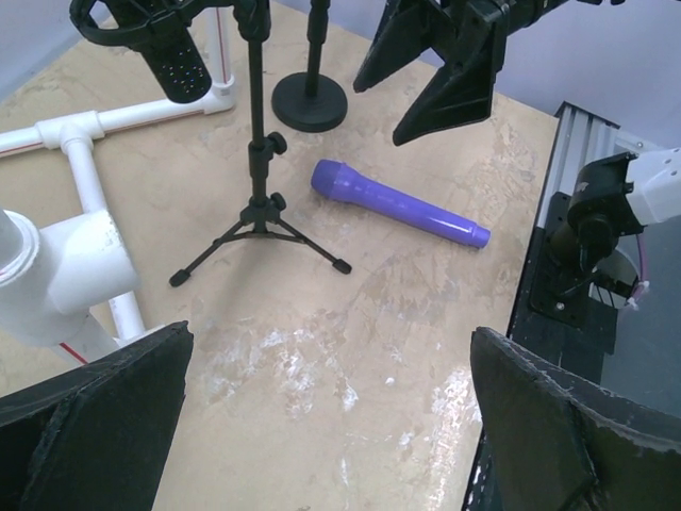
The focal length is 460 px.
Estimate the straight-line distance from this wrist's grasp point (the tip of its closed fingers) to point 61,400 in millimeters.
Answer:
80

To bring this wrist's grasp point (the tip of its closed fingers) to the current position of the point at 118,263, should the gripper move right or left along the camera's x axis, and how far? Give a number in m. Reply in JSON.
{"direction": "left", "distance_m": 0.086}

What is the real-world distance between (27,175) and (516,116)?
2.260 feet

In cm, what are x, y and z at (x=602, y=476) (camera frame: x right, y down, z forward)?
(4.1, 3.4, 6.9)

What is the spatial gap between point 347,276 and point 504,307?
19.6cm

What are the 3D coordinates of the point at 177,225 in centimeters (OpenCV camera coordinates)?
(-19.2, -3.6, 54.6)

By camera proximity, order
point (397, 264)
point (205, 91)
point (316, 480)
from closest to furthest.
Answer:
point (205, 91)
point (316, 480)
point (397, 264)

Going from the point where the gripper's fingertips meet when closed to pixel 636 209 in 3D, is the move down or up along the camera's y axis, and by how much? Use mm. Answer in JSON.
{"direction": "up", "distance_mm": 72}

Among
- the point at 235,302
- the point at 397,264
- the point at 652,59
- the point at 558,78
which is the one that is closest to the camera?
the point at 235,302

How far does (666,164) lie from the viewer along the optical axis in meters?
0.433

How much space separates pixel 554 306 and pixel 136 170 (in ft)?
1.776

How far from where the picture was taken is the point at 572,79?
71.1 cm

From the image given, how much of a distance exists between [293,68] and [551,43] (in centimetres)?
39.6

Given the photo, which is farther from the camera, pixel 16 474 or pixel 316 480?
pixel 316 480

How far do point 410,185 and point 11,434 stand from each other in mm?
585

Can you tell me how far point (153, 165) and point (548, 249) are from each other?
0.512 m

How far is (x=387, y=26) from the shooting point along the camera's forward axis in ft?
1.188

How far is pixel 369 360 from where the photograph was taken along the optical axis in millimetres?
496

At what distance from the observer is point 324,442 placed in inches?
17.66

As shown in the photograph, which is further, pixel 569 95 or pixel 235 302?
pixel 569 95

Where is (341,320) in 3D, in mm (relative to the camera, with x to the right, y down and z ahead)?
(1, 73, 513)

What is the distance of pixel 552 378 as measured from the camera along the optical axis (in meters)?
0.096

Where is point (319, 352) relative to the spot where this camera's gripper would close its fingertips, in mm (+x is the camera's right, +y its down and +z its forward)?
(-19, 79, 344)

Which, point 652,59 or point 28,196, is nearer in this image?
point 28,196

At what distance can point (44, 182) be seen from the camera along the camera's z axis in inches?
21.64

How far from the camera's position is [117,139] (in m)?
0.596

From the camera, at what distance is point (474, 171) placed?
65.2 centimetres
